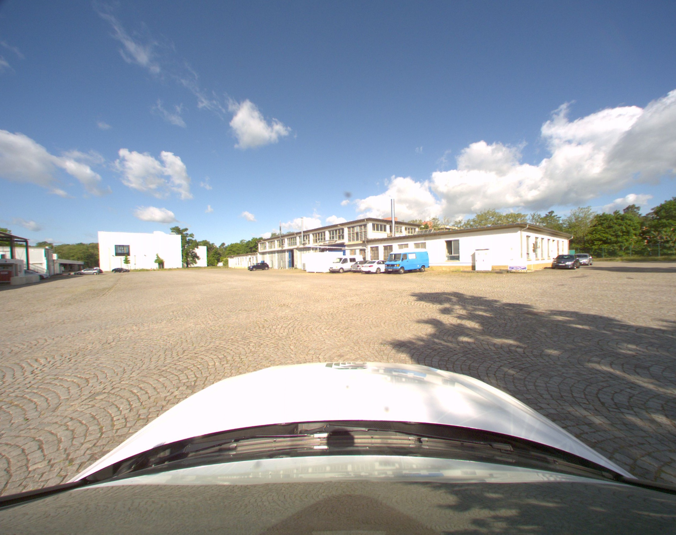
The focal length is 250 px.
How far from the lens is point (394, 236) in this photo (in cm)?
3801

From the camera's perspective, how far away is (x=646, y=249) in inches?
1943

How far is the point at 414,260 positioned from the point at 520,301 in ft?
54.3

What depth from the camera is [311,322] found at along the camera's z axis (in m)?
6.69

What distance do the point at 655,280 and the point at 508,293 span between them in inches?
354

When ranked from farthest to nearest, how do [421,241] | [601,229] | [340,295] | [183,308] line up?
[601,229] → [421,241] → [340,295] → [183,308]

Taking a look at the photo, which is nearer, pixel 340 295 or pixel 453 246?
pixel 340 295

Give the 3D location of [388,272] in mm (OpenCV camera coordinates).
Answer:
(4682, 692, 25591)

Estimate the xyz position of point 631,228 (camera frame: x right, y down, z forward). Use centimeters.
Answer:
(5696, -723, 4994)

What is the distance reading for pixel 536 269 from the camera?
23873 mm

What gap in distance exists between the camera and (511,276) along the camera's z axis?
18.6m

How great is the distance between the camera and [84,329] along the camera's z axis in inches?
236

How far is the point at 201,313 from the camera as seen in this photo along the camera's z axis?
24.8ft

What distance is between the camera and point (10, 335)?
5703mm

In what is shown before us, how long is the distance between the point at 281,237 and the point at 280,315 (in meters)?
50.2

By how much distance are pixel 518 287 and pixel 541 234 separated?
18.3m

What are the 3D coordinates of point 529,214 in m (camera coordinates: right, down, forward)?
(46.12, -12.64, 62.56)

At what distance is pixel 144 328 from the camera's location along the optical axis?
6.00 m

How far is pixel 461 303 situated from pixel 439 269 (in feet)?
65.5

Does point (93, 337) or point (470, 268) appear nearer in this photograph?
point (93, 337)

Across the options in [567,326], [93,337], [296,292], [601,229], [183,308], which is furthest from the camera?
[601,229]

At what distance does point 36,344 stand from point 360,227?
1376 inches

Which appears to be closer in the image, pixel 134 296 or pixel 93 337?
pixel 93 337
